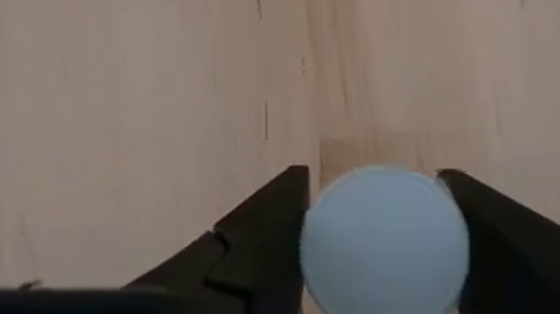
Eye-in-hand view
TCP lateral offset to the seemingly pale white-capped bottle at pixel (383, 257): Left: 0.1 inches.
